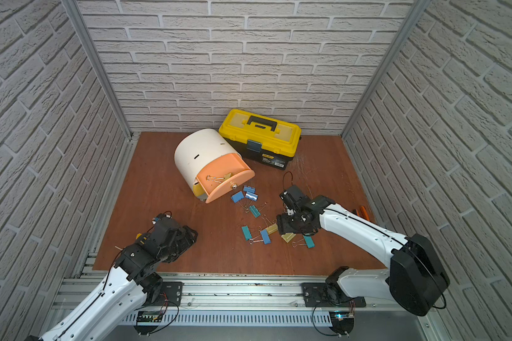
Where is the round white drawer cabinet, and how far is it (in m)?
(197, 147), 0.896 m
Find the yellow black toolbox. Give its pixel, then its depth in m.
(273, 143), 0.978 m
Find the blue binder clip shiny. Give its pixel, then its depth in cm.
(252, 196), 97.9 cm
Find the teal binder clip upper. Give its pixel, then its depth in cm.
(254, 210), 94.0 cm
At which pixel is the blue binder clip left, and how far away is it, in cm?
(239, 195), 98.6 cm
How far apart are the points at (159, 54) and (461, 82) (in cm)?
100.9
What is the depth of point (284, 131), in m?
1.017
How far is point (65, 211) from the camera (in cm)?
77.8
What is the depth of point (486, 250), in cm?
58.0
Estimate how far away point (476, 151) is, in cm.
60.2
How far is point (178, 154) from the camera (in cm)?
90.3
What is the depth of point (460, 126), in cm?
64.0
